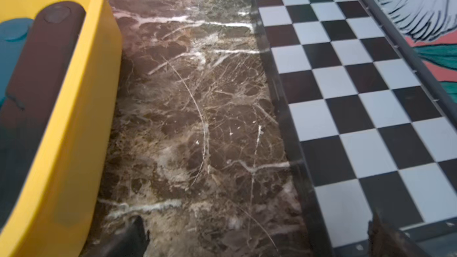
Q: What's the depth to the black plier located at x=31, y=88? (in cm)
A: 12.4 centimeters
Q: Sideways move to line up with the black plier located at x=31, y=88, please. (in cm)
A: 12.7 centimeters left
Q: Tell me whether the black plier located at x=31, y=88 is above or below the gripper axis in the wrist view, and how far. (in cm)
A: 3.8 centimeters up
